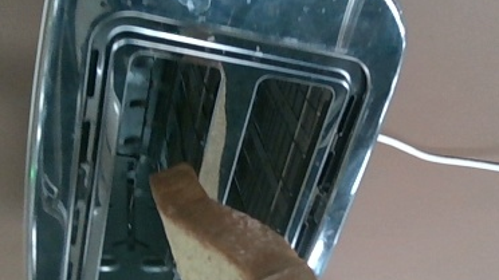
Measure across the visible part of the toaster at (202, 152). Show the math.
True size ≈ 15.4 cm
Edge pixels: (32, 100), (352, 199)
Size in the image = √((352 - 32)² + (199 - 100)²) = 335 px
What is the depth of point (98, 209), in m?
0.237
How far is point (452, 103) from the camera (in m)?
0.498
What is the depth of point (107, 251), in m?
0.266
